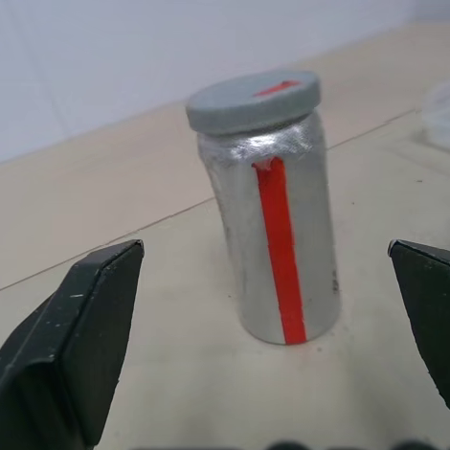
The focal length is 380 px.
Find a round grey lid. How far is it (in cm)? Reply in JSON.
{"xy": [258, 101], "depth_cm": 12.0}
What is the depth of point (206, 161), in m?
0.137
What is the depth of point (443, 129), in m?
0.292
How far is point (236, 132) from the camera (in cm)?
12.5
